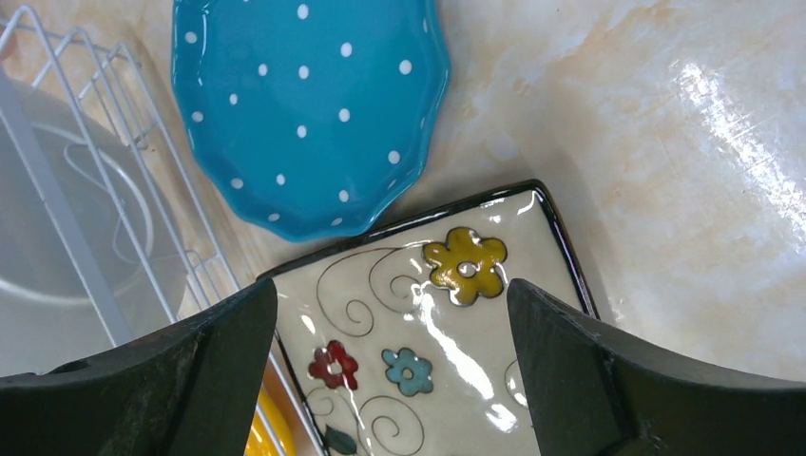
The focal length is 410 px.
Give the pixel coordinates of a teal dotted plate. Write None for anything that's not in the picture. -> (303, 104)
